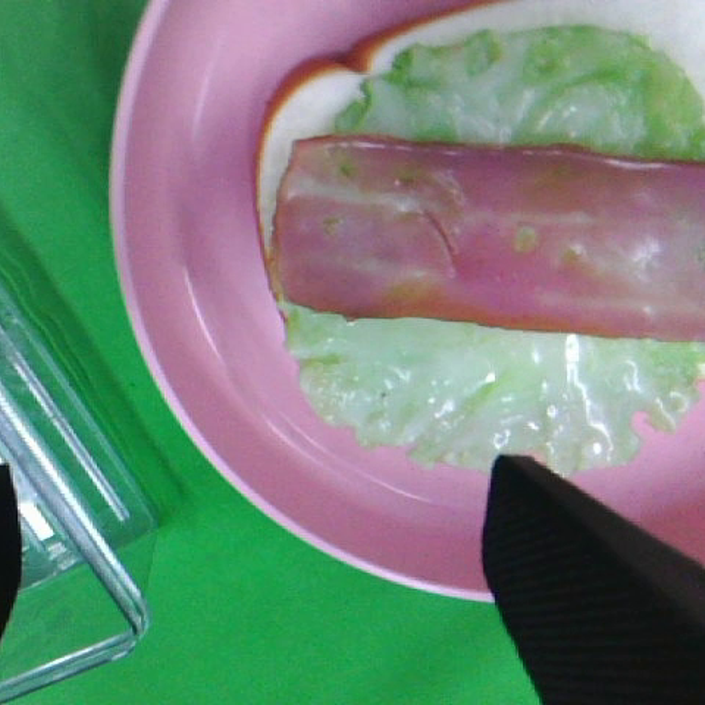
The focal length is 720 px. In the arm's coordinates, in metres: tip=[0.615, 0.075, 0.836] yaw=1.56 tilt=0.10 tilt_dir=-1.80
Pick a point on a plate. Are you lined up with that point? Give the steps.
Plate: at (209, 62)
Going straight down, the gripper lands at: (276, 318)
Gap right in the image ≈ -0.019 m
Gap up in the image ≈ 0.070 m
Image right, in the arm's axes = (cos(yaw), sin(yaw)) = (cos(1.56), sin(1.56)) = (0.011, 1.000)
Image up, in the arm's axes = (-sin(yaw), cos(yaw)) = (-1.000, 0.011)
Move = gap right × image right + gap up × image up = -0.019 × (0.011, 1.000) + 0.070 × (-1.000, 0.011) = (-0.070, -0.018) m
Target = tip + move = (0.615, 0.075) + (-0.070, -0.018) = (0.545, 0.057) m
Distance to move = √((-0.070)² + (-0.018)²) = 0.072 m
Lined up (within 0.02 m)? 0.072 ≥ 0.02, so no
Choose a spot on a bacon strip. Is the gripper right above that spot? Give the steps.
Bacon strip: at (538, 238)
Going straight down, the gripper lands at: (276, 318)
Gap right in the image ≈ 0.062 m
Gap up in the image ≈ 0.034 m
Image right, in the arm's axes = (cos(yaw), sin(yaw)) = (cos(1.56), sin(1.56)) = (0.011, 1.000)
Image up, in the arm's axes = (-sin(yaw), cos(yaw)) = (-1.000, 0.011)
Move = gap right × image right + gap up × image up = 0.062 × (0.011, 1.000) + 0.034 × (-1.000, 0.011) = (-0.033, 0.062) m
Target = tip + move = (0.615, 0.075) + (-0.033, 0.062) = (0.582, 0.137) m
Distance to move = √((-0.033)² + 0.062²) = 0.070 m
Lined up (within 0.02 m)? 0.070 ≥ 0.02, so no
